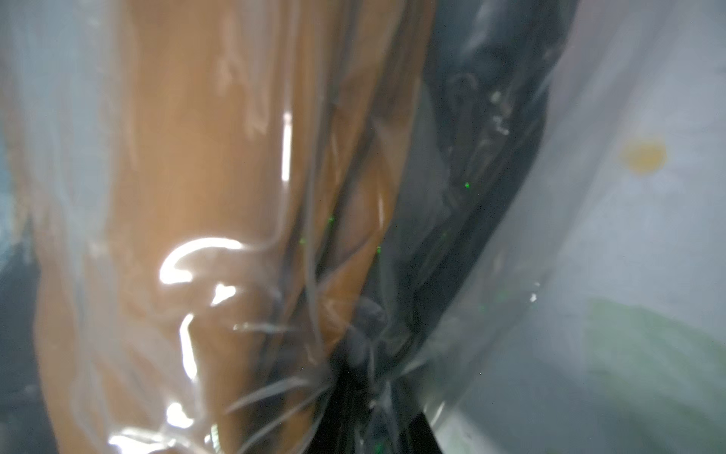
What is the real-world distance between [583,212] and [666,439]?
0.053 metres

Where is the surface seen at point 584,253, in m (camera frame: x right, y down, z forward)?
(0.059, 0.005, 0.069)

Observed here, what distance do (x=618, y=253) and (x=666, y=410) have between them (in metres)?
0.036

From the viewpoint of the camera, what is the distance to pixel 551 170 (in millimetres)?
72

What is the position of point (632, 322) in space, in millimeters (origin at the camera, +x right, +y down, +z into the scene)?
(67, 20, 63)

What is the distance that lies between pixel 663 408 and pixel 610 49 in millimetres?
82

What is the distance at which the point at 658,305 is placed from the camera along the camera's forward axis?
61 millimetres

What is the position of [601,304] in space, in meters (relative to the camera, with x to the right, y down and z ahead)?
(0.062, 0.017, 0.067)

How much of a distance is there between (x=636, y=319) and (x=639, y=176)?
0.107ft

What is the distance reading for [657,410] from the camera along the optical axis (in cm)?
6.1

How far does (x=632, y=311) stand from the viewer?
6.3 centimetres

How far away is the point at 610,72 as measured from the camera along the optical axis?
0.211ft

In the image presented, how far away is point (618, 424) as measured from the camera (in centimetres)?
6.6

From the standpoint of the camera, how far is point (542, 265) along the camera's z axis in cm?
7.5

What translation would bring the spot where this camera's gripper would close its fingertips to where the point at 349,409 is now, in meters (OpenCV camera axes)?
(-0.005, -0.005, -0.023)

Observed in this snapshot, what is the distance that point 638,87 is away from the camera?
6.2 centimetres

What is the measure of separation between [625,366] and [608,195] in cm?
4.1

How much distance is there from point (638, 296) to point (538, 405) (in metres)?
0.039

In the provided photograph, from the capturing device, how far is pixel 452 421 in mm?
92

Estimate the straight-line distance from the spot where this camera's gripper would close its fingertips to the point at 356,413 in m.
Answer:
0.024
